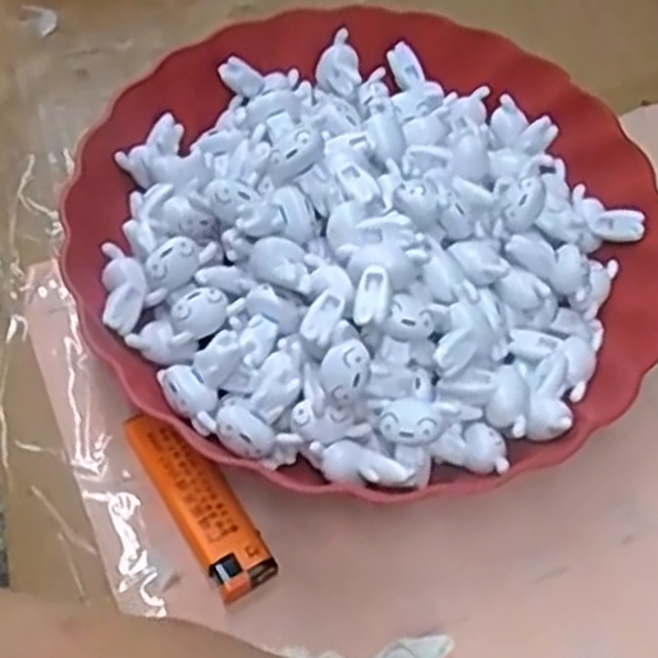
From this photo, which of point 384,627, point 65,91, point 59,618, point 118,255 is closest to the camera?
point 59,618

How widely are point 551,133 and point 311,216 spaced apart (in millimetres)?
130

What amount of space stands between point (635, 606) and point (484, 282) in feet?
0.458

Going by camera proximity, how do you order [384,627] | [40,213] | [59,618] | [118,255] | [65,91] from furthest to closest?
1. [65,91]
2. [40,213]
3. [118,255]
4. [384,627]
5. [59,618]

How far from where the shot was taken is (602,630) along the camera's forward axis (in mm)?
341

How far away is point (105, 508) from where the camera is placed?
355 millimetres

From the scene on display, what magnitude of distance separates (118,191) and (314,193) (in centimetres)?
9.1

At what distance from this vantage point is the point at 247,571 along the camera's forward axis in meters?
0.336

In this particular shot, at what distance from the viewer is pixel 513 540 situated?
35.7cm

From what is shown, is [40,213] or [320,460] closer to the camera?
[320,460]

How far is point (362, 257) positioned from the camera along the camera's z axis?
34.6 centimetres

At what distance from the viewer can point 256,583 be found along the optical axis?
0.340 metres

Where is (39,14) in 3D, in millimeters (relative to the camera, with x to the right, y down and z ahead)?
(-156, -169, 504)

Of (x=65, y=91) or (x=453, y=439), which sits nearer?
(x=453, y=439)

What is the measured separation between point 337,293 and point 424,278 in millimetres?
38

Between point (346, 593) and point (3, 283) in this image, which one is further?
point (3, 283)

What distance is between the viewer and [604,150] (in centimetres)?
42.1

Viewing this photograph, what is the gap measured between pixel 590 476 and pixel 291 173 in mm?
173

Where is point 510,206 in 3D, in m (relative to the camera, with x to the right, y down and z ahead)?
(0.078, -0.052, 0.394)

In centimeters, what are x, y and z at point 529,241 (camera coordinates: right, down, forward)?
(8.5, -3.7, 38.8)

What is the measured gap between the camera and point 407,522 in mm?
358

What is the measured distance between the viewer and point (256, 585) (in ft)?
1.114

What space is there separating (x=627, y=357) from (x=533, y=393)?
0.040 m
